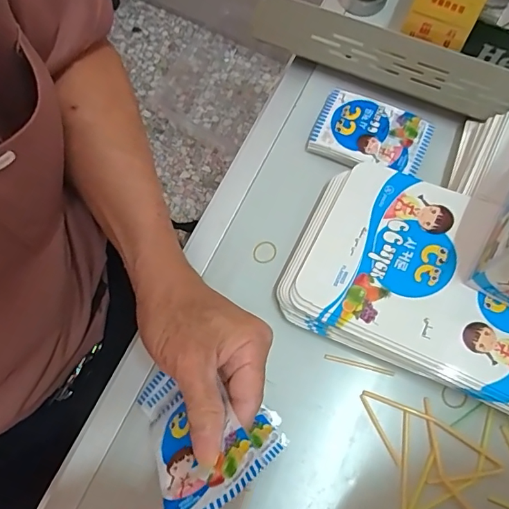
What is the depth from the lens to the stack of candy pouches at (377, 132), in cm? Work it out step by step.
Edge pixels: (316, 118), (424, 154)
True size across the view: about 10.6 cm
Apparent size = sqrt((424 - 316)^2 + (154 - 118)^2) = 114 px
Focal length: about 460 px
Depth = focal length * true size / apparent size = 460 * 10.6 / 114 = 42.8 cm
